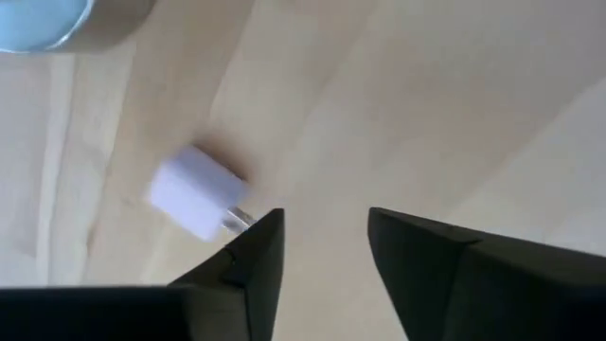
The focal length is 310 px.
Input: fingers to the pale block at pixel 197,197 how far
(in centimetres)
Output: 10.3
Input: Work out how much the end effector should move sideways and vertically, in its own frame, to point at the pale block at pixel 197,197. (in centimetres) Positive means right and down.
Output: (-7.3, 2.4)
